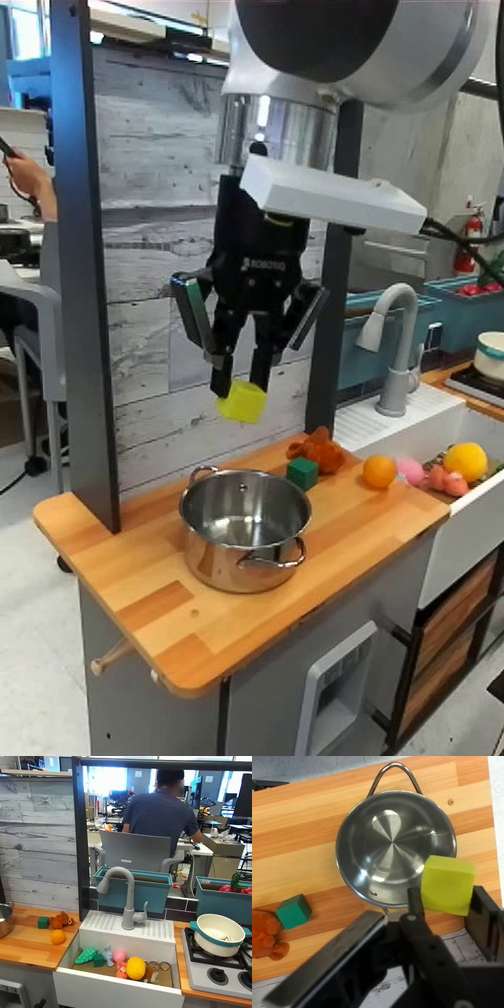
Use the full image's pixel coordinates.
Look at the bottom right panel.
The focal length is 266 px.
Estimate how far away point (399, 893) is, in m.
0.316
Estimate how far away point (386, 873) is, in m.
0.339
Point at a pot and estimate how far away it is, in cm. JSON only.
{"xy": [392, 844], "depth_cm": 32.7}
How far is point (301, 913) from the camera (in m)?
0.320
